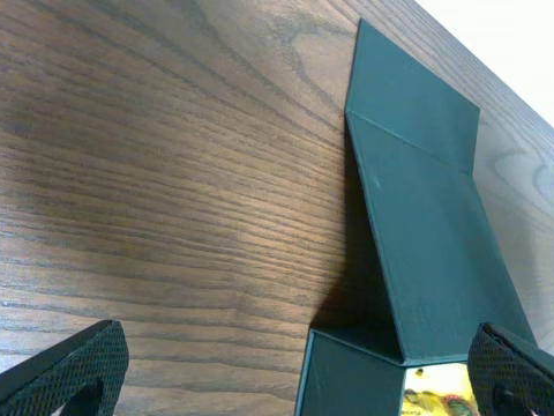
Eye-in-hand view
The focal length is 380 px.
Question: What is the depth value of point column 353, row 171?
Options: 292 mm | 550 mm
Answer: 292 mm

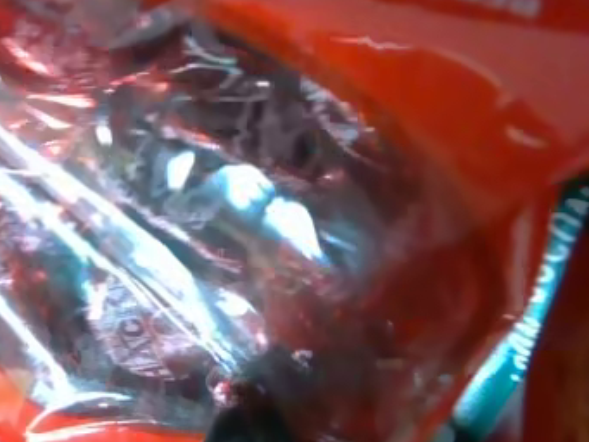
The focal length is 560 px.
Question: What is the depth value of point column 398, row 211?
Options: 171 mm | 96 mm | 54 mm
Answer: 96 mm

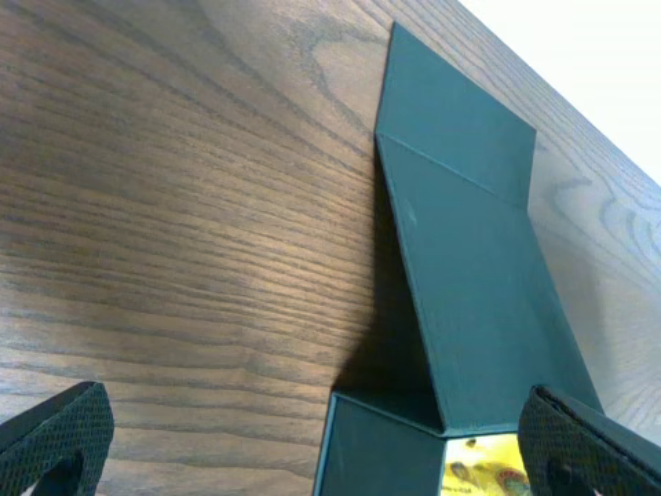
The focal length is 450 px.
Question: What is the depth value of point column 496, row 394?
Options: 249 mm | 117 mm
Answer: 249 mm

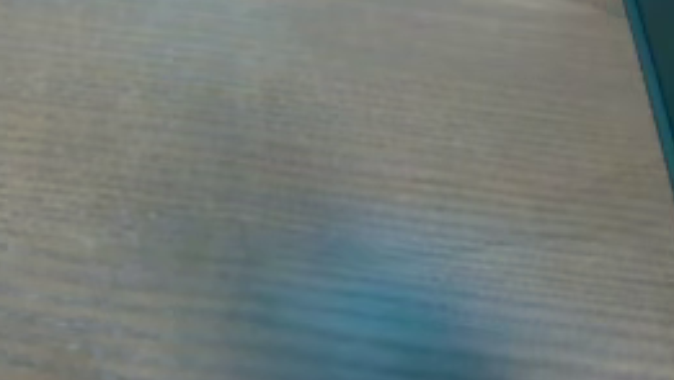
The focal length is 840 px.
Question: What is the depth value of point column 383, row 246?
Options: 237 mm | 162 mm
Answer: 237 mm

